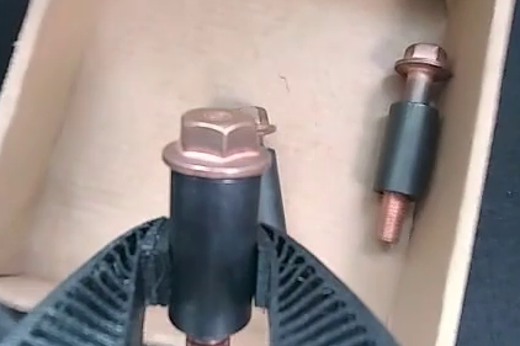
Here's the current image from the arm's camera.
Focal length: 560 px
* **the short grey metal sleeve at (413, 122)_width:** 1.8 cm
* **the short grey metal sleeve at (413, 122) longest visible dimension:** 3.3 cm
* **camera range to the short grey metal sleeve at (413, 122):** 20.1 cm
